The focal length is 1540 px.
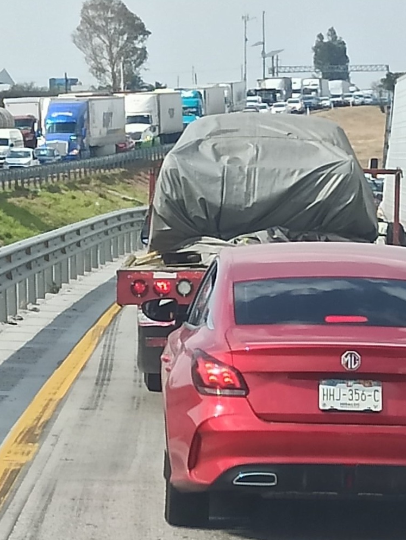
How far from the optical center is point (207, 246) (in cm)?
1442

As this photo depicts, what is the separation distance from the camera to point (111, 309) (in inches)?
849

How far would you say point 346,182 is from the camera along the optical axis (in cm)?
1556

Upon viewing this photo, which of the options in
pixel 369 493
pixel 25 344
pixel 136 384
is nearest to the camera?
pixel 369 493

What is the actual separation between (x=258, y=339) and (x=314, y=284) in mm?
714

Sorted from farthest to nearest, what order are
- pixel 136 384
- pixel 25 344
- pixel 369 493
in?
1. pixel 25 344
2. pixel 136 384
3. pixel 369 493

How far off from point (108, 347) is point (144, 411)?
458cm

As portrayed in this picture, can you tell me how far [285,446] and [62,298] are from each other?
1577cm

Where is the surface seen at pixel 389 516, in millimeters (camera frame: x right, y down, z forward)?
(1064, 1408, 8902)

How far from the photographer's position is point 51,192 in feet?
211

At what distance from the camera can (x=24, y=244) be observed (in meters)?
20.5

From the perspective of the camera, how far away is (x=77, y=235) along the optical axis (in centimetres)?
2718

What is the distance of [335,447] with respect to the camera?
25.6 feet

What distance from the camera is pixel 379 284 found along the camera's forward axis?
857 centimetres

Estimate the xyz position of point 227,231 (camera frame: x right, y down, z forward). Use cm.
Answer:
(24, -39, 1541)

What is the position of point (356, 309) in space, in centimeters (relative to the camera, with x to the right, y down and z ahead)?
(82, 21, 830)

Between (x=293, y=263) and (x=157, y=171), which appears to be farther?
(x=157, y=171)

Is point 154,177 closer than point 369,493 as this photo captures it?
No

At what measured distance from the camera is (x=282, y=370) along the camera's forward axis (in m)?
7.85

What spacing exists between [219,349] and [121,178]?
6985cm

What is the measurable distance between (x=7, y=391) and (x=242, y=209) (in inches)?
135

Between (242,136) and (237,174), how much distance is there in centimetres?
102
